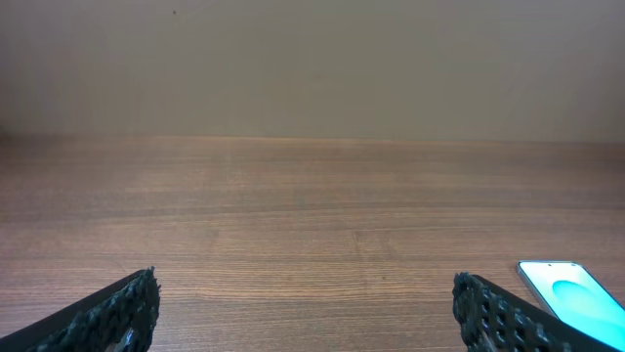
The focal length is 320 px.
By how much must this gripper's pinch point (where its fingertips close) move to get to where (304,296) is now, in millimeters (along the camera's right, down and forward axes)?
(-8, 80, 206)

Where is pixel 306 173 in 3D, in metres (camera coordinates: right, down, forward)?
(-0.011, -0.006, 0.508)

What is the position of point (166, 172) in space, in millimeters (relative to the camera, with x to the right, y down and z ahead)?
(-230, -7, 495)

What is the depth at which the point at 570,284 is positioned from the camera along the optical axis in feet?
1.037

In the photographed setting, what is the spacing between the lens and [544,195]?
47.6cm

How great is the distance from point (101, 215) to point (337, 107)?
0.419 m

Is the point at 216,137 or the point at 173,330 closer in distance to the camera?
the point at 173,330

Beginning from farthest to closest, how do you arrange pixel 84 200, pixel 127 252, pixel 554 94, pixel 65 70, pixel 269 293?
pixel 554 94 → pixel 65 70 → pixel 84 200 → pixel 127 252 → pixel 269 293

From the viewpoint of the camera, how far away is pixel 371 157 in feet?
1.844

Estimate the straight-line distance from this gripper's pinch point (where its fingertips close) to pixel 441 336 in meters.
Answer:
0.232

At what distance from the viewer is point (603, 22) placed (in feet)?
1.797

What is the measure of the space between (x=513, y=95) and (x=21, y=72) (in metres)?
0.899

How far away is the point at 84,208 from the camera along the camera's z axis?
405mm

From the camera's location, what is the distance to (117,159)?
524mm

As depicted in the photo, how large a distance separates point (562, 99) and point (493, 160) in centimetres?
21.0

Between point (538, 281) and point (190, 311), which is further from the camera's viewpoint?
point (538, 281)

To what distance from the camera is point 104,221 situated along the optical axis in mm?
385

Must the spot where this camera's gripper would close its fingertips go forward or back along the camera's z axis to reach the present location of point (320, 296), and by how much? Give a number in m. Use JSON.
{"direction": "forward", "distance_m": 0.207}

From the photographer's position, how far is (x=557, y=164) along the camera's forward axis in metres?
0.571

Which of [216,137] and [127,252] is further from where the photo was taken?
[216,137]

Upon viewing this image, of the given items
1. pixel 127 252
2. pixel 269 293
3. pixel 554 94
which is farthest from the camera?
pixel 554 94

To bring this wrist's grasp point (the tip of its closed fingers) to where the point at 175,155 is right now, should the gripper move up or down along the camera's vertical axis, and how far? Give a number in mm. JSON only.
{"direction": "up", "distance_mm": 70}

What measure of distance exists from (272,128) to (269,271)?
35.3cm

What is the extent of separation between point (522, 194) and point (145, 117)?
66.4 cm

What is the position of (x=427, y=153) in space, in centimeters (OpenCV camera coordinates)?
(21.3, -4.5, 59.1)

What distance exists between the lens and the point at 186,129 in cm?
61.3

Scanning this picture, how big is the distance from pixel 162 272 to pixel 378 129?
18.18 inches
